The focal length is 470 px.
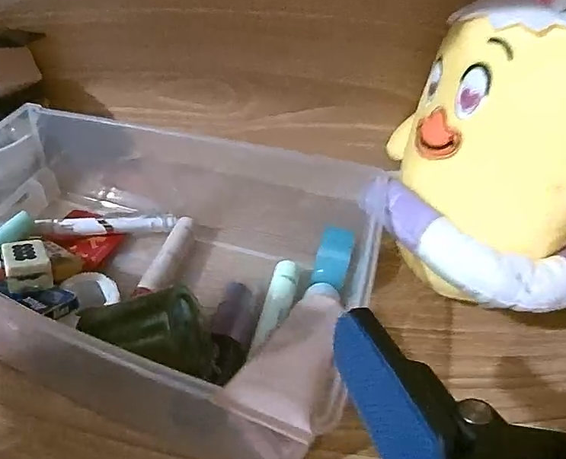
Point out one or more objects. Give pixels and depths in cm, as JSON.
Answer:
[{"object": "white tube", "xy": [163, 256], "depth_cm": 28.9}]

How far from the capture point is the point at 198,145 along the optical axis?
28.2 centimetres

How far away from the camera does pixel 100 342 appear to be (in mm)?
166

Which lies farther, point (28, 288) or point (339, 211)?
point (339, 211)

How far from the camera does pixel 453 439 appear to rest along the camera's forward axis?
0.075 metres

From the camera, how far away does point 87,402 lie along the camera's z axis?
213 millimetres

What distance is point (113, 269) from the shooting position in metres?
0.290

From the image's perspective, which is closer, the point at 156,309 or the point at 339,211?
the point at 156,309

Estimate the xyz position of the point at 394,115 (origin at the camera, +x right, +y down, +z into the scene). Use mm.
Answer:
(91, -87, 361)

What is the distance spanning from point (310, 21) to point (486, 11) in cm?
13.7

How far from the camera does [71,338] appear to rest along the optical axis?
166 mm

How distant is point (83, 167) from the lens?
322mm

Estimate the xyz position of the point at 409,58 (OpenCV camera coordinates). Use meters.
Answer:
(0.100, -0.123, 0.330)

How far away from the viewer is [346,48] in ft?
1.082

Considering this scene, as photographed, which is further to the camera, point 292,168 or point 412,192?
point 292,168

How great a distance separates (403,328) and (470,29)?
17.5 centimetres

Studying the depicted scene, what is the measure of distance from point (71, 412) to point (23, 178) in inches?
7.41

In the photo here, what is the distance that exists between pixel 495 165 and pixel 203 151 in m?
0.171
